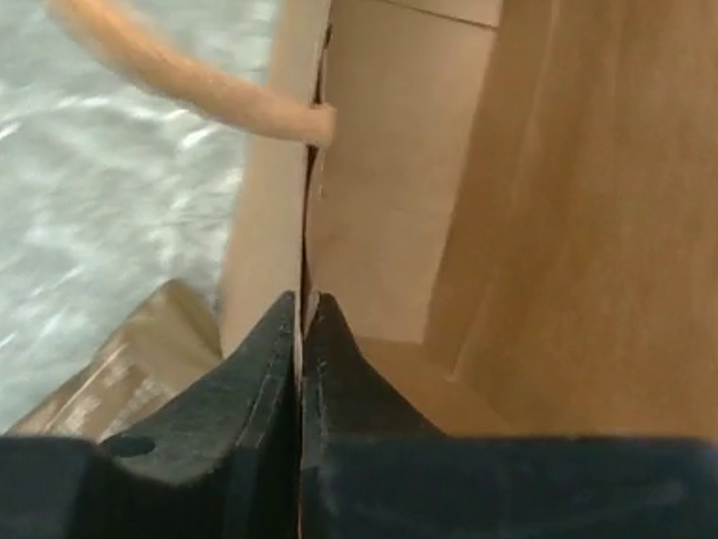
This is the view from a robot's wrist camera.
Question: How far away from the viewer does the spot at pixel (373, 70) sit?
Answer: approximately 38.3 centimetres

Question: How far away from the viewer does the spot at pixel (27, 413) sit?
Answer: approximately 36.8 centimetres

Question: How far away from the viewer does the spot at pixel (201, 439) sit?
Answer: approximately 8.0 centimetres

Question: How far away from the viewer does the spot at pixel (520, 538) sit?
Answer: approximately 3.3 centimetres

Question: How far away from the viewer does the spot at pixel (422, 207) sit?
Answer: approximately 40.4 centimetres

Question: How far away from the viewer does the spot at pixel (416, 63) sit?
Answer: approximately 38.7 centimetres

